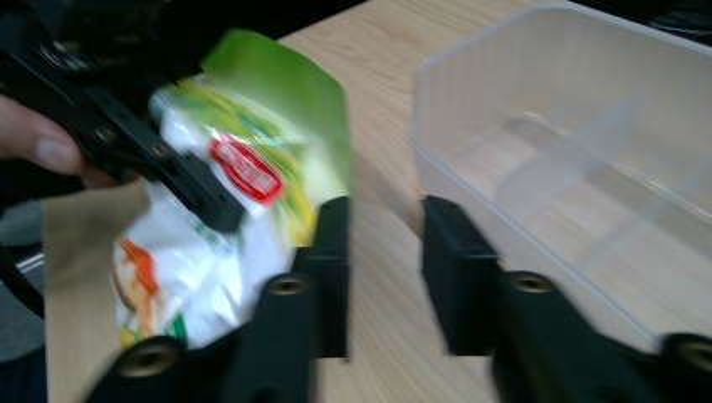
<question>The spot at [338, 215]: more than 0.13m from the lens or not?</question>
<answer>nope</answer>
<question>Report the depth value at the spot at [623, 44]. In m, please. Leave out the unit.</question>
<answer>0.238</answer>
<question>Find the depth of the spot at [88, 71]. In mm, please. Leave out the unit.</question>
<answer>165</answer>
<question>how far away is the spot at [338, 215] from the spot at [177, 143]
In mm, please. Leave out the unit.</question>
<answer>108</answer>
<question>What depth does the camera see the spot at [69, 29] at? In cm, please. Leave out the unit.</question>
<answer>15.5</answer>
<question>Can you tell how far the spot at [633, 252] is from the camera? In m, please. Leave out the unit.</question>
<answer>0.231</answer>
